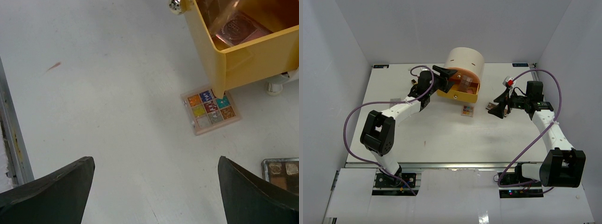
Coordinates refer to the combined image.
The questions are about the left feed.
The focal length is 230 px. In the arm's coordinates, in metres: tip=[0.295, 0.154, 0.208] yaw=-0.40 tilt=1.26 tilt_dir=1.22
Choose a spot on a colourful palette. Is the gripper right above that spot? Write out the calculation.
Colourful palette: at (211, 110)
Going straight down, the gripper lands at: (185, 198)
Gap right in the picture ≈ 0.045 m
Gap up in the picture ≈ 0.128 m
Picture right, in the arm's axes = (cos(yaw), sin(yaw)) = (cos(-0.40), sin(-0.40)) = (0.921, -0.389)
Picture up, in the arm's axes = (-sin(yaw), cos(yaw)) = (0.389, 0.921)
Move = gap right × picture right + gap up × picture up = 0.045 × (0.921, -0.389) + 0.128 × (0.389, 0.921) = (0.091, 0.100) m
New position = tip + move = (0.295, 0.154) + (0.091, 0.100) = (0.386, 0.254) m
Length of the move = √(0.091² + 0.100²) = 0.135 m
Lined up (within 0.02 m)? 0.135 ≥ 0.02, so no
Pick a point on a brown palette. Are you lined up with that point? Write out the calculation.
Brown palette: at (284, 174)
Going straight down, the gripper lands at: (185, 198)
Gap right in the picture ≈ 0.132 m
Gap up in the picture ≈ 0.026 m
Picture right, in the arm's axes = (cos(yaw), sin(yaw)) = (cos(-0.40), sin(-0.40)) = (0.921, -0.389)
Picture up, in the arm's axes = (-sin(yaw), cos(yaw)) = (0.389, 0.921)
Move = gap right × picture right + gap up × picture up = 0.132 × (0.921, -0.389) + 0.026 × (0.389, 0.921) = (0.132, -0.027) m
New position = tip + move = (0.295, 0.154) + (0.132, -0.027) = (0.427, 0.127) m
Length of the move = √(0.132² + (-0.027)²) = 0.135 m
Lined up (within 0.02 m)? 0.135 ≥ 0.02, so no
